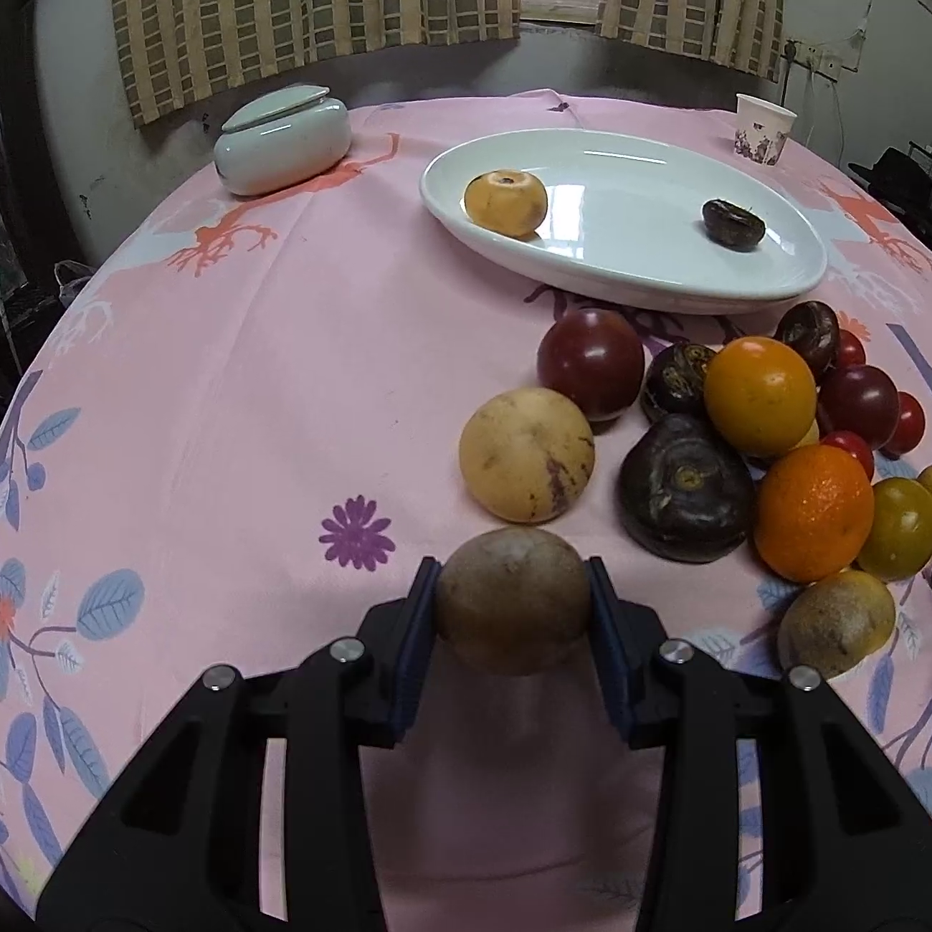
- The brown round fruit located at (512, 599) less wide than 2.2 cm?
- no
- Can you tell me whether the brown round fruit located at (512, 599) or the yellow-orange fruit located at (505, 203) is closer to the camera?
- The brown round fruit, by the look of it.
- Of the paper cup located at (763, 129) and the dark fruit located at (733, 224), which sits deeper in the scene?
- I'd go with the paper cup.
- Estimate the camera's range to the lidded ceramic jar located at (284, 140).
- Maybe 27.1 cm.
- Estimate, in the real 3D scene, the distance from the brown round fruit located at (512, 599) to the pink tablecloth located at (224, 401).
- Around 15.5 cm, point to point.
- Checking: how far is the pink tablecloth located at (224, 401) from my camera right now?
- The pink tablecloth located at (224, 401) sits about 16.5 cm away.
